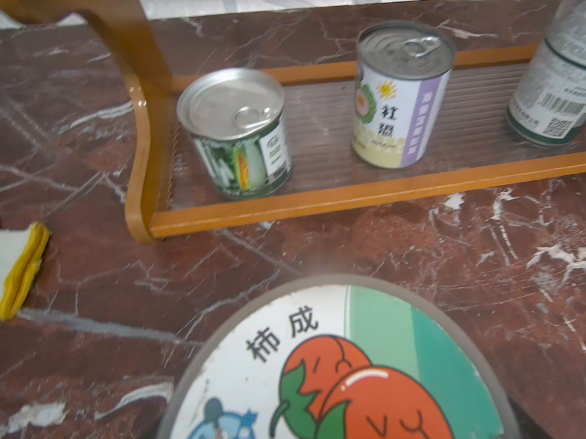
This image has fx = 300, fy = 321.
Give the 3D distance separating the surface at (247, 328) and the surface at (580, 191). Tell me briefly.
Approximately 33.7 cm.
How far away does the surface at (580, 191) sit from the point where this was shot? Answer in a sentence.
It's 24.6 cm away.
closer to camera: the surface at (36, 308) or the surface at (247, 328)? Answer in a sentence.
The surface at (247, 328) is the nearer one.
Is the surface at (93, 221) at a shallower depth than the surface at (206, 322)? Yes or no?
no
Find the distance between the surface at (354, 431) and the camera. Tell me briefly.
6.3 cm from the camera.
The surface at (388, 73) — depth? Tell me briefly.
Somewhere near 20.3 cm.
